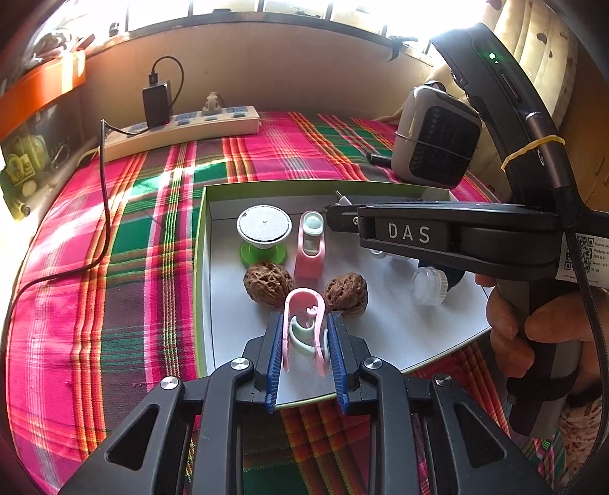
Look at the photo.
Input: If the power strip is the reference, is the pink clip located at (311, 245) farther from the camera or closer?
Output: closer
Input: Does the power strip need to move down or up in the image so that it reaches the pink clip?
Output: down
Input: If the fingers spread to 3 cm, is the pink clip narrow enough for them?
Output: Yep
